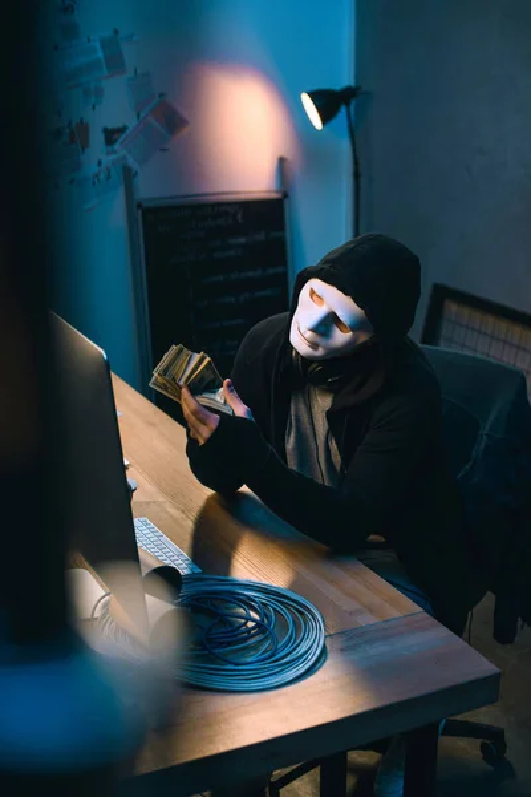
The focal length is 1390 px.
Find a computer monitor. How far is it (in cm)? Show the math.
Pixel: (93, 465)
Edges: (59, 316), (128, 614)
Size in pixels = √((128 - 59)² + (614 - 316)²) = 306 px
Physical size ≈ 52.1 cm
Depth = focal length × physical size / size in pixels = 1390 × 52.1 / 306 = 236.7 cm
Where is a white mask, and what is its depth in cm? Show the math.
Pixel: (327, 323)
Edges: (299, 300), (359, 344)
Size in pixels = √((359 - 299)² + (344 - 300)²) = 74 px
Physical size ≈ 16.8 cm
Depth = focal length × physical size / size in pixels = 1390 × 16.8 / 74 = 315.6 cm
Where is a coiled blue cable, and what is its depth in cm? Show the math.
Pixel: (248, 634)
Edges: (178, 605), (324, 647)
Size in pixels = √((324 - 178)² + (647 - 605)²) = 152 px
Physical size ≈ 28.9 cm
Depth = focal length × physical size / size in pixels = 1390 × 28.9 / 152 = 264.3 cm
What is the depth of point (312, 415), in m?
3.322
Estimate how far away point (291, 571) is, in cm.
287.7
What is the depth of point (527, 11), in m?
4.451
